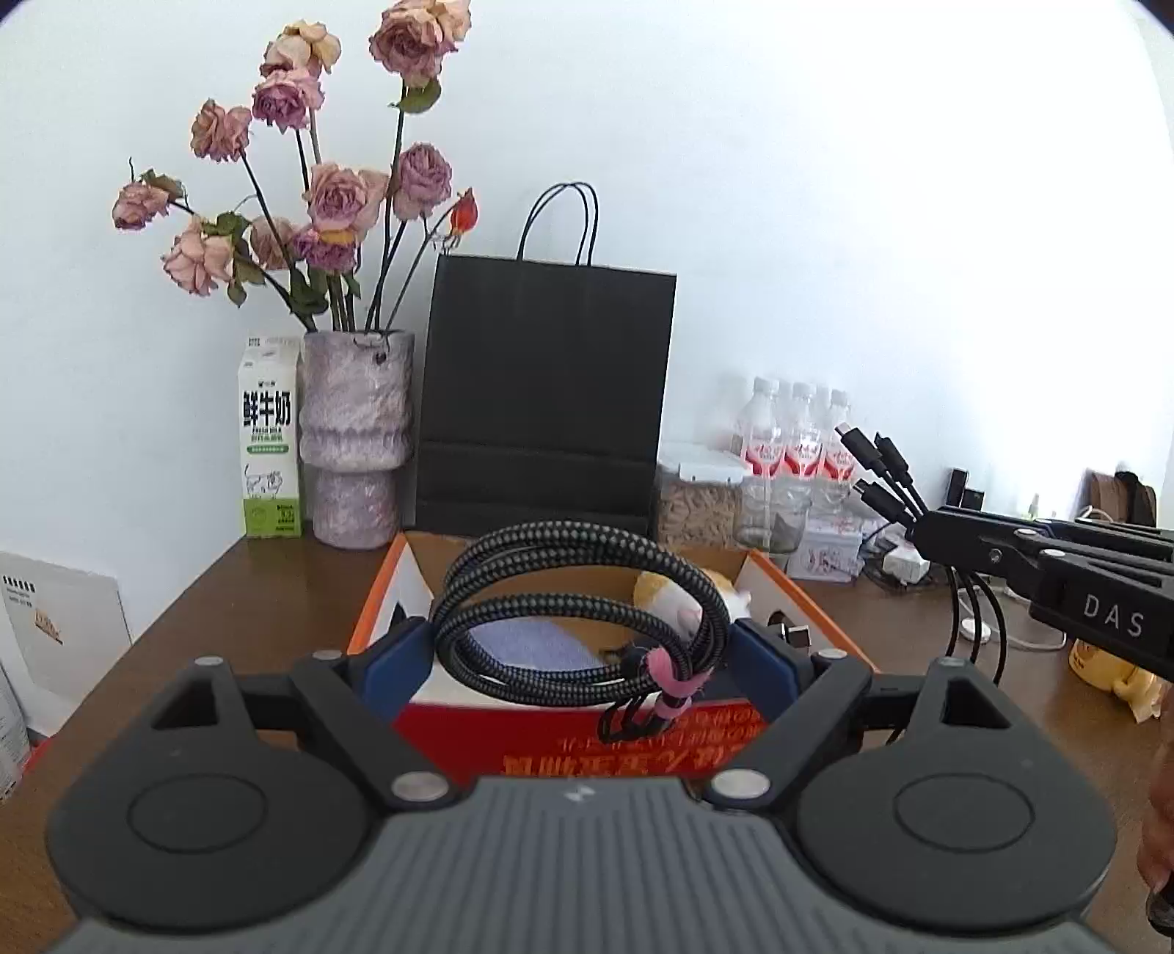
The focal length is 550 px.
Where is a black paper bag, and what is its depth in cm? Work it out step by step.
Location: (547, 396)
Edges: (427, 351), (664, 375)
Size in the image = sqrt((664 - 427)^2 + (375 - 351)^2) = 238 px
Real size ≈ 24.7 cm
Depth = focal length * real size / size in the image = 550 * 24.7 / 238 = 57.1 cm
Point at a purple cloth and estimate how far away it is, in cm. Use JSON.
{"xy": [529, 638], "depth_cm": 40.9}
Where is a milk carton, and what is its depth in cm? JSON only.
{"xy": [271, 439], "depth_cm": 54.9}
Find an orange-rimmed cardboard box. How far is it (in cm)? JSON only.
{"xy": [800, 601], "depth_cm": 41.5}
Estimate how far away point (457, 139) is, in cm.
56.4
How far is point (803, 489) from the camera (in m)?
0.688
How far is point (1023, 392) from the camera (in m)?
0.759
